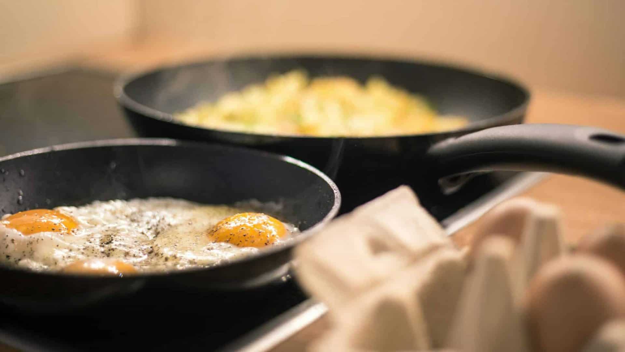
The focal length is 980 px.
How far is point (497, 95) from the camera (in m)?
0.73
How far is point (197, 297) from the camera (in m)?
0.44
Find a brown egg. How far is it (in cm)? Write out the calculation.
Pixel: (504, 221)
Endpoints: (471, 243), (535, 201)
Apparent size = √((535 − 471)² + (243 − 201)²) = 77 px
Actual size ≈ 3.2 cm
Depth = focal length × actual size / apparent size = 980 × 3.2 / 77 = 40.7 cm
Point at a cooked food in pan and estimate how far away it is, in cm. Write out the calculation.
Pixel: (322, 108)
Endpoints: (174, 115), (467, 120)
Apparent size = √((467 − 174)² + (120 − 115)²) = 293 px
Actual size ≈ 21.9 cm
Depth = focal length × actual size / apparent size = 980 × 21.9 / 293 = 73.2 cm
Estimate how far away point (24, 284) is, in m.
0.43
